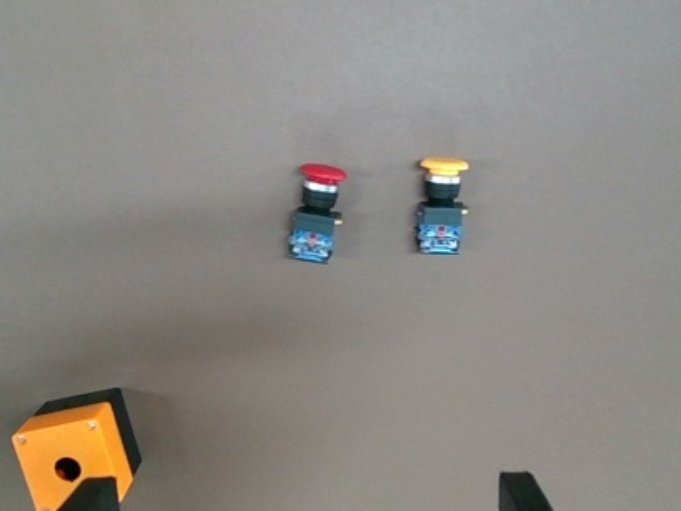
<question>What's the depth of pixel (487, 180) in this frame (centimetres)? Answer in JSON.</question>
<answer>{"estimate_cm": 54.7}</answer>
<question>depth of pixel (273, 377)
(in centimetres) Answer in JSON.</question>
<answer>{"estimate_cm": 57.9}</answer>
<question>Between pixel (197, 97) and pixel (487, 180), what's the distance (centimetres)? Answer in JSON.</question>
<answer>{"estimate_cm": 25.2}</answer>
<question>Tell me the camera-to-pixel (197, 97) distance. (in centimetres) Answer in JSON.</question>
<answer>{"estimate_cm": 52.8}</answer>
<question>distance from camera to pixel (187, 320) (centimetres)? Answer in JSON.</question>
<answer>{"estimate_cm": 56.7}</answer>
